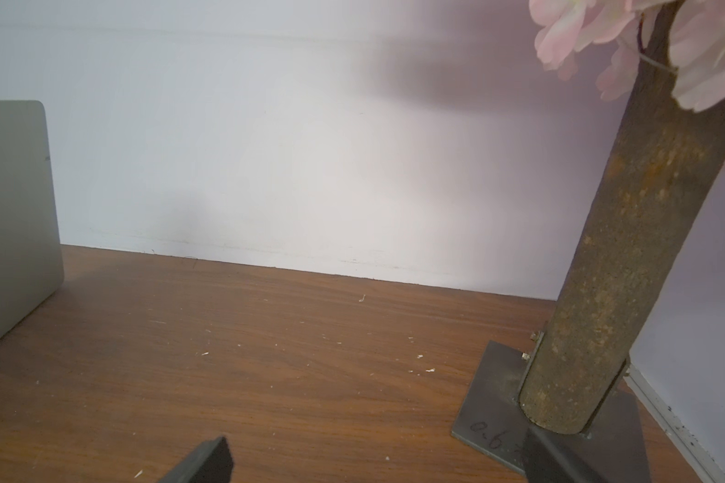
What advance is still needed to bring the fingertips level with the tree trunk at x=627, y=240 in centimeters? Number only. 12.8
teleop check: sideways distance from claw to the tree trunk at x=627, y=240 in centimeters? Number only. Positive means right. 16.7
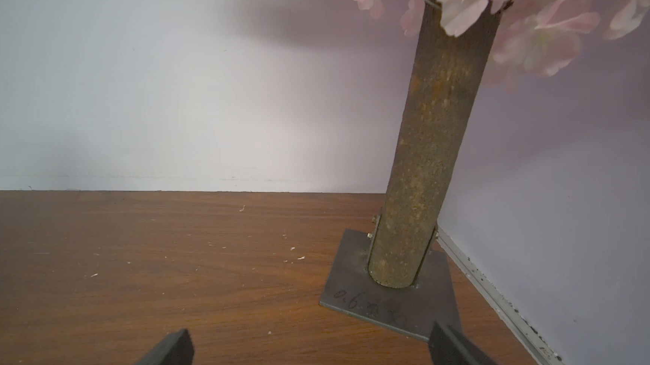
What advance is still needed to bring the fingertips level with the dark square steel plate at x=379, y=300 in centimeters? Number only. 15.0
teleop check: sideways distance from claw to the dark square steel plate at x=379, y=300 in centimeters? Number only. Use signs: + is right. 8.7
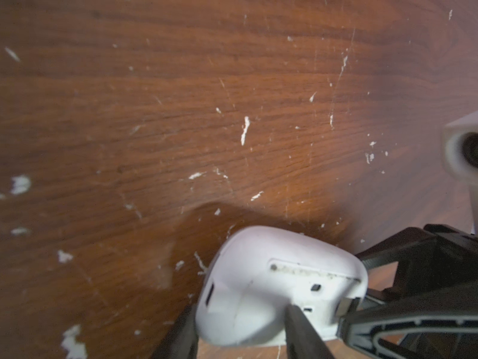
teleop check: sideways distance from claw to the mouse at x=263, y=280 in centimeters? Number only. Positive means right. 1.0
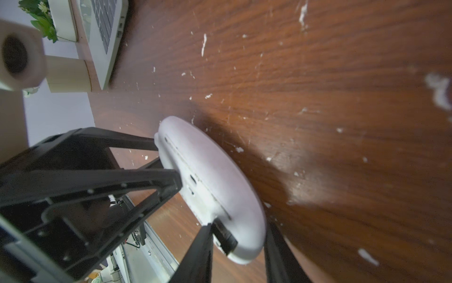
teleop check: sideways distance from claw to the wireless mouse receiver at x=224, y=235 in centimeters? Number only. Use signs: + is right. -0.6
